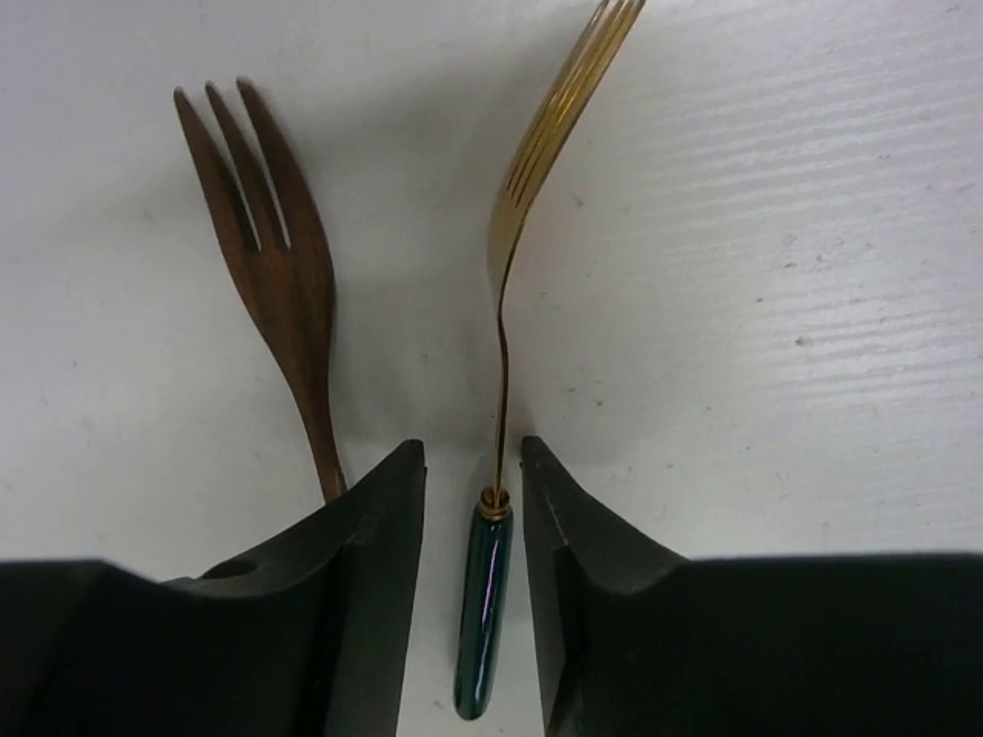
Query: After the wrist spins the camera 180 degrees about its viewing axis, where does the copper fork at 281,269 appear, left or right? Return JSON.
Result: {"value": "right"}
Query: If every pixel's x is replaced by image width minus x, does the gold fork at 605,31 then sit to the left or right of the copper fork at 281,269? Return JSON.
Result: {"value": "left"}
